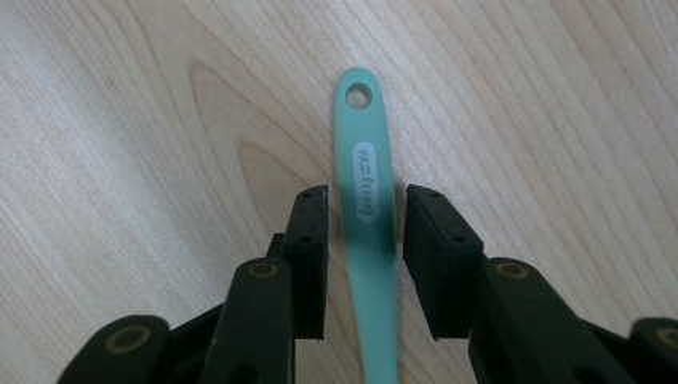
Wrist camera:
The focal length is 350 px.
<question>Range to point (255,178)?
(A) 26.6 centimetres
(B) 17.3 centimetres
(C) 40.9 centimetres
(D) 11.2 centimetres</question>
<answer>(D)</answer>
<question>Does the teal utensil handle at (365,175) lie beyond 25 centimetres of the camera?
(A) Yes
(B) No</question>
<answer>(B)</answer>
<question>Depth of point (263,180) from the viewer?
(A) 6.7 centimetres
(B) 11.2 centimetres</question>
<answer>(B)</answer>
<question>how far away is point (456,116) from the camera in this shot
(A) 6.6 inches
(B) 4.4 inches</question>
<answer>(B)</answer>
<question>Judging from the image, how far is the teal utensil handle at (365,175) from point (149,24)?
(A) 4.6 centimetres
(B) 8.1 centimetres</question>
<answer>(B)</answer>
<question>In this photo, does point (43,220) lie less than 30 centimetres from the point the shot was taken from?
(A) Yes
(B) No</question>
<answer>(A)</answer>
